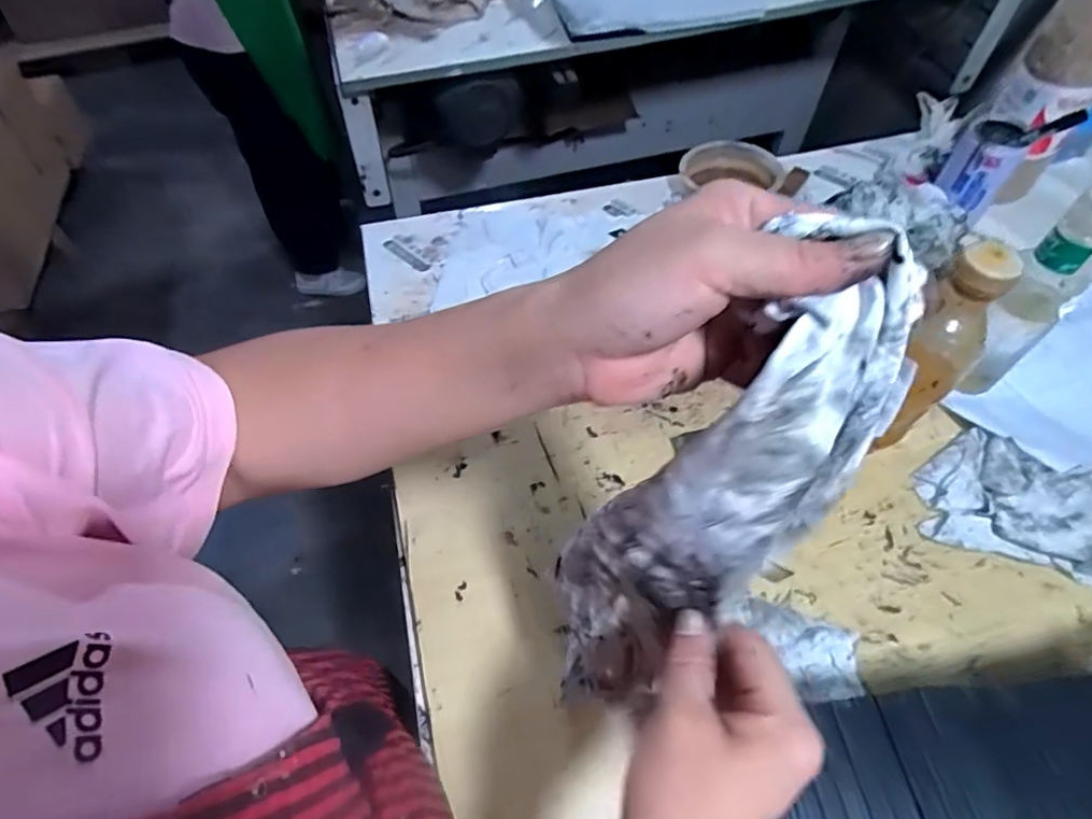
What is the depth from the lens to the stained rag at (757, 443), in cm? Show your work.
Edge pixels: (890, 224), (595, 697)
True span across the view ≈ 26.8 cm
Span in the image = √((890 - 595)² + (697 - 224)²) = 557 px
Focal length ≈ 600 px
Distance from the camera = focal length · true span / span in the image = 600 · 26.8 / 557 = 28.9 cm
